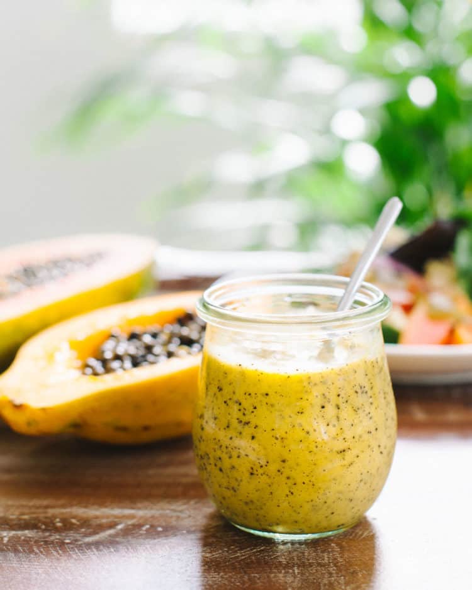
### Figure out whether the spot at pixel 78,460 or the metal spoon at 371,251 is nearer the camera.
metal spoon at 371,251

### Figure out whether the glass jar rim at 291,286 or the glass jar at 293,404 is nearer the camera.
glass jar

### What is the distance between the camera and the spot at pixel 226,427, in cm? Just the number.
38.7

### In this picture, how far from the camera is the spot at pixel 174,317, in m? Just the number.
0.551

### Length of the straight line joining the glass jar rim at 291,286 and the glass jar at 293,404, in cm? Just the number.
7.2

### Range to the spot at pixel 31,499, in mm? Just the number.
435

